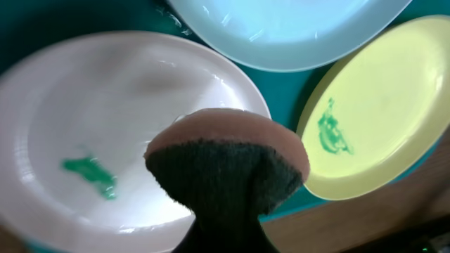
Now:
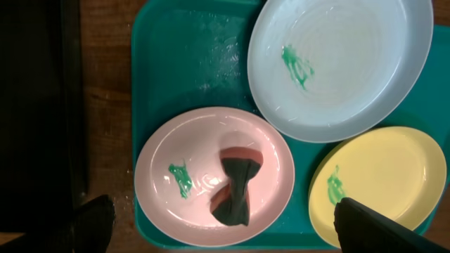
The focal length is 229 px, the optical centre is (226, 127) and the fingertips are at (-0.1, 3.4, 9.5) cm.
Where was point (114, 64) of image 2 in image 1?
out of view
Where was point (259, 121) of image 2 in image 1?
[200, 51]
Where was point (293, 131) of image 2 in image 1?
[260, 57]
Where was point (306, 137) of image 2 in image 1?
[283, 65]
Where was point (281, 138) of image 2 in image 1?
[242, 75]
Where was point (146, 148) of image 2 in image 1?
out of view
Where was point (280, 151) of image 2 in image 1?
[244, 95]
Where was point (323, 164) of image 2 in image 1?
[313, 103]
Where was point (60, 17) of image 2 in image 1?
out of view
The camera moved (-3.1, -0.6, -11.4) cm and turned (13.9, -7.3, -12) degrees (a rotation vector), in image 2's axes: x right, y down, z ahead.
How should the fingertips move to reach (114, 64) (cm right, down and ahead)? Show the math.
Match in image 1: out of view, so can't triangulate
Depth by eye ≈ 24.1 cm
Right of the camera = (x - centre x) · depth / focal length = (114 - 226) · 24.1 / 229 = -11.8 cm
Down from the camera = (y - centre y) · depth / focal length = (64 - 127) · 24.1 / 229 = -6.6 cm
From the fingertips = (right, down, depth) - fingertips = (-11.8, -6.6, 24.1) - (-0.1, 3.4, 9.5) = (-11.7, -10.0, 14.6) cm
Between the fingers? no
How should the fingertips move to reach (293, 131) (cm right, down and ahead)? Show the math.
Match in image 1: (260, 57)
Lens distortion: small
Corrected for the turn = (260, 57) rotated by (-13.9, 7.3, 12) degrees = (297, 125)
Shift in y = 125 - 131 = -6 px, too small to triangulate
Depth by eye ≈ 26.8 cm
Right of the camera = (x - centre x) · depth / focal length = (293 - 226) · 26.8 / 229 = 7.8 cm
Down from the camera = (y - centre y) · depth / focal length = (131 - 127) · 26.8 / 229 = 0.5 cm
From the fingertips = (right, down, depth) - fingertips = (7.8, 0.5, 26.8) - (-0.1, 3.4, 9.5) = (7.9, -2.9, 17.3) cm
Between the fingers? no
